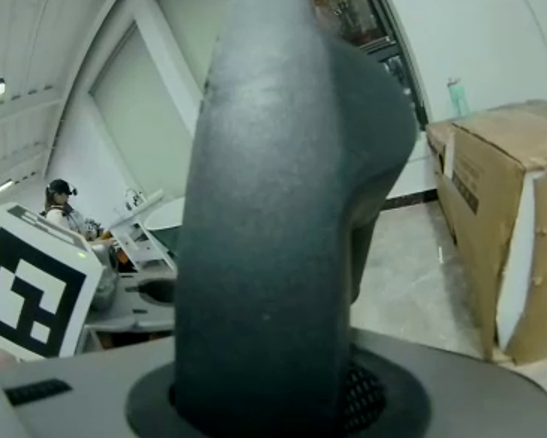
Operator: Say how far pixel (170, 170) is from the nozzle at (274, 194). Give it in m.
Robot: As the crow flies, pixel (170, 170) to the nozzle at (274, 194) is 2.68 meters.
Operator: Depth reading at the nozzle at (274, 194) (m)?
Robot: In camera coordinates, the nozzle at (274, 194) has a depth of 0.06 meters.
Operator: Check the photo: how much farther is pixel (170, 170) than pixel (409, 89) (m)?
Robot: The difference in camera distance, pixel (170, 170) minus pixel (409, 89), is 1.12 meters.
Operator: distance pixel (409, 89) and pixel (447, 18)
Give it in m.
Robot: distance from pixel (409, 89) to pixel (447, 18) is roughly 0.56 meters
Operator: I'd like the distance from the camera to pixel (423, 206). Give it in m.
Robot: The depth at pixel (423, 206) is 1.36 meters.
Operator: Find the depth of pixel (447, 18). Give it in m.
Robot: From where the picture was taken, pixel (447, 18) is about 0.75 meters away.
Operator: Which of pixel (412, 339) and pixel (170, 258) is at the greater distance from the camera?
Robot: Depth comparison of pixel (412, 339) and pixel (170, 258): the farther is pixel (170, 258).
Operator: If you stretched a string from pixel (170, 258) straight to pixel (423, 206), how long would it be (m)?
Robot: Pixel (170, 258) and pixel (423, 206) sit about 2.44 meters from each other.
